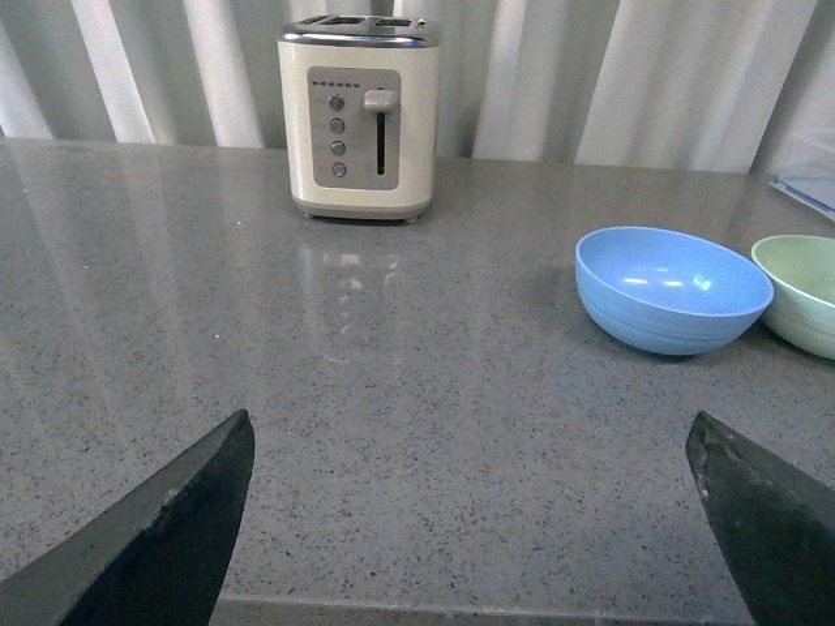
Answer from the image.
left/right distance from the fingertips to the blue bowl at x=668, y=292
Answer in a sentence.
The off-center distance of the blue bowl at x=668, y=292 from the gripper centerline is 196 millimeters to the right.
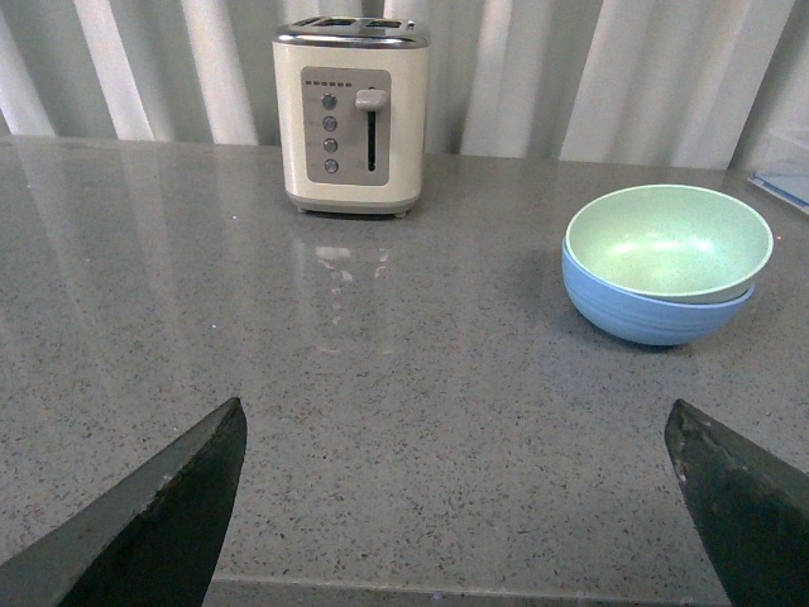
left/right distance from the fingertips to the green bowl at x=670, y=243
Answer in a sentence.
The off-center distance of the green bowl at x=670, y=243 from the gripper centerline is 211 millimeters to the right.
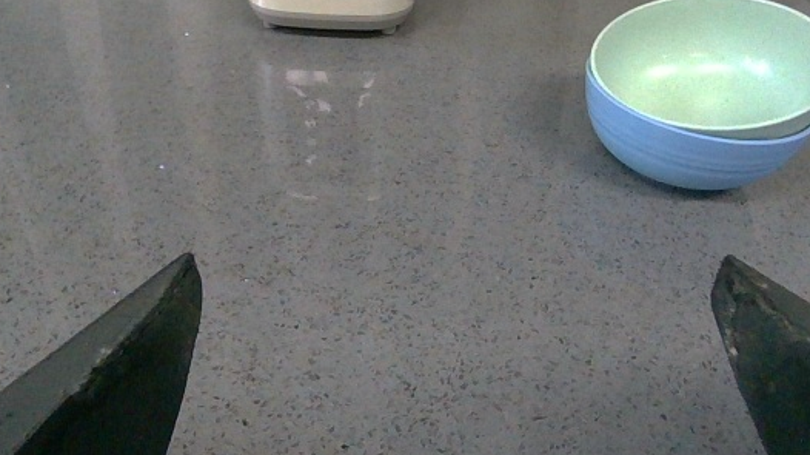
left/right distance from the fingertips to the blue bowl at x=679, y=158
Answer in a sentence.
The off-center distance of the blue bowl at x=679, y=158 from the gripper centerline is 149 millimeters to the right.
